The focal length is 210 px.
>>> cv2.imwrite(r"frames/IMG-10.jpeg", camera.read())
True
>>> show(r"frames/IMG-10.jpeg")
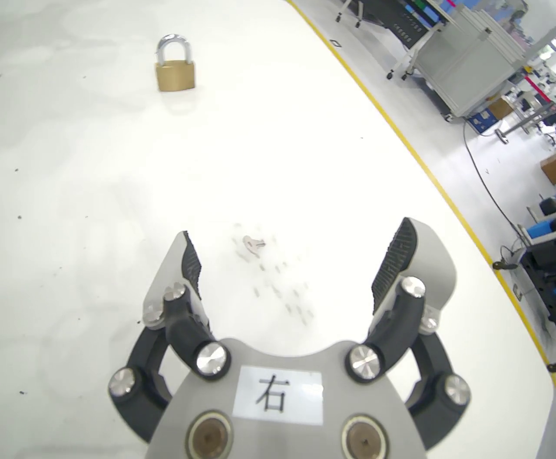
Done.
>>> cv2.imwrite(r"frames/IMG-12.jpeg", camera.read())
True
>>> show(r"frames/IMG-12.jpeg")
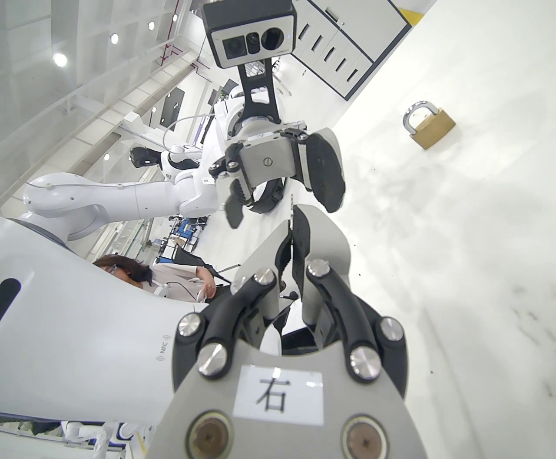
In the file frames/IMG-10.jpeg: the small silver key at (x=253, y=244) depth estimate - 20.5 centimetres
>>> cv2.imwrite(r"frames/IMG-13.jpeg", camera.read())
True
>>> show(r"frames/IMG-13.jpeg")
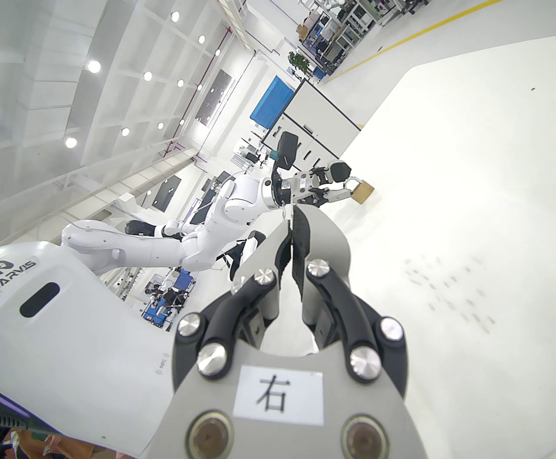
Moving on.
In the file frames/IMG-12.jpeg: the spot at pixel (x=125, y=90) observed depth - 409.1 centimetres
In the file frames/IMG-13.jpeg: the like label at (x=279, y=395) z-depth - 5.0 centimetres
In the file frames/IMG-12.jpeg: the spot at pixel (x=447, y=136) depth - 24.5 centimetres
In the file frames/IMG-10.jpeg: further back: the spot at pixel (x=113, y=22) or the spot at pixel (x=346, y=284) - The spot at pixel (x=113, y=22)
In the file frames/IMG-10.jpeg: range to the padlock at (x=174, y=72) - 23.2 centimetres
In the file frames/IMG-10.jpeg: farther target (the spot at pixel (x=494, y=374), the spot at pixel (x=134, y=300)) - The spot at pixel (x=494, y=374)
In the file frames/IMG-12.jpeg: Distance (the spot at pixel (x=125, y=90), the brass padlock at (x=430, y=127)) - 575.6 centimetres
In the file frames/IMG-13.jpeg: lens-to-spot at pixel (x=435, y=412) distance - 16.9 centimetres
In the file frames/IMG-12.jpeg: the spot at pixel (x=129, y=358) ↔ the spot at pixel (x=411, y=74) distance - 66.0 centimetres
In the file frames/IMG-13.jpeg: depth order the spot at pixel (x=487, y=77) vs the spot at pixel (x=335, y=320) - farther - The spot at pixel (x=487, y=77)
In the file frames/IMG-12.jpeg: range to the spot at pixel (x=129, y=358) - 30.4 centimetres
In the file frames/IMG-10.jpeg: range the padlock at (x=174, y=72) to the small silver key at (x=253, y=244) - 22.1 centimetres
